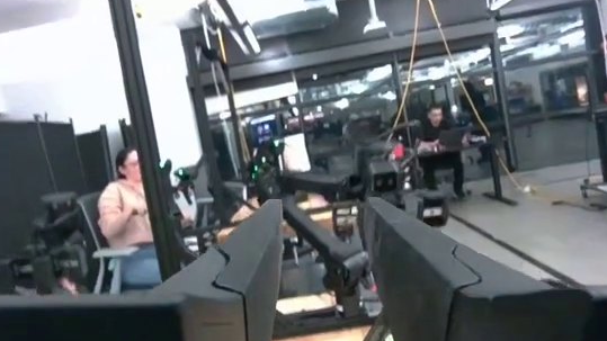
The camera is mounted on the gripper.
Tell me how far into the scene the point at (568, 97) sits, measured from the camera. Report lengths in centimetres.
roughly 446.7 cm
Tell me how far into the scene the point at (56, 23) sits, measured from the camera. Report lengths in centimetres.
roughly 336.9 cm
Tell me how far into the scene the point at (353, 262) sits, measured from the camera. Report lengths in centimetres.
roughly 75.6 cm
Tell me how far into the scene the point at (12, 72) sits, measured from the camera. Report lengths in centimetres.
roughly 331.3 cm
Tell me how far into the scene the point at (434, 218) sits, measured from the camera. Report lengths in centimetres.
roughly 60.0 cm
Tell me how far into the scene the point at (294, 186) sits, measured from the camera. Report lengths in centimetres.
roughly 87.2 cm
